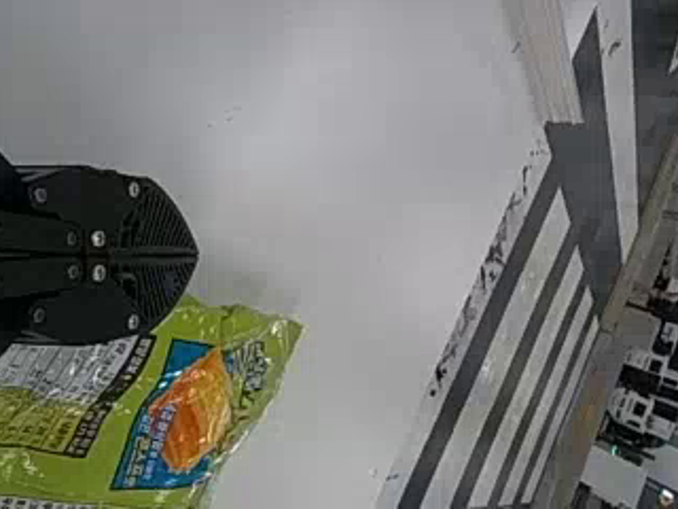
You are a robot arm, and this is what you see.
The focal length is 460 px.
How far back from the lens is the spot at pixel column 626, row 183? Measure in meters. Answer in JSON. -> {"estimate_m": 4.614}
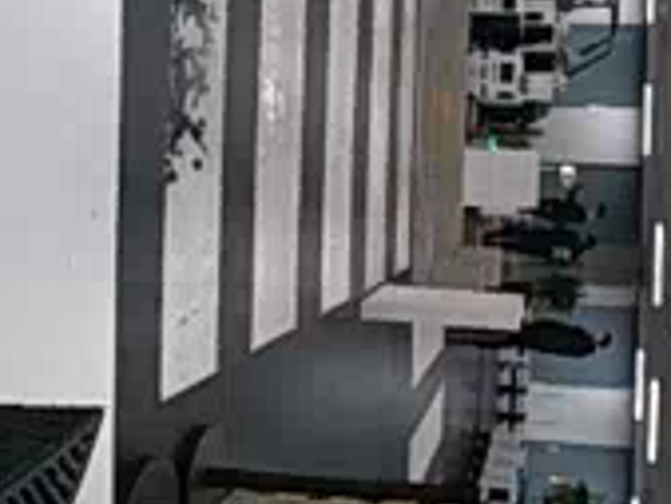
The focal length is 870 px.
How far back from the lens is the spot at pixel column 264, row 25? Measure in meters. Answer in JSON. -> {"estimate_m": 3.166}
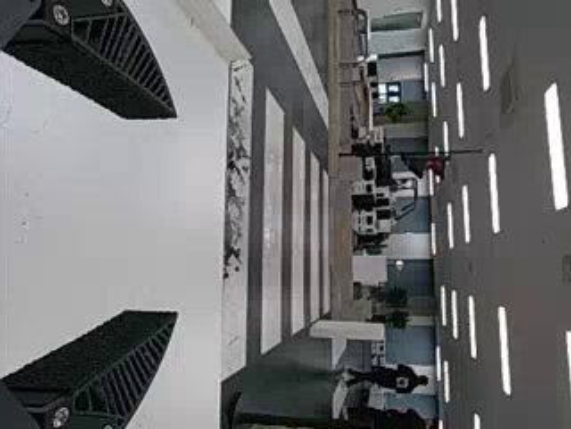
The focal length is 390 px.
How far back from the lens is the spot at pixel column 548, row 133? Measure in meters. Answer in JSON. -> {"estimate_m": 3.802}
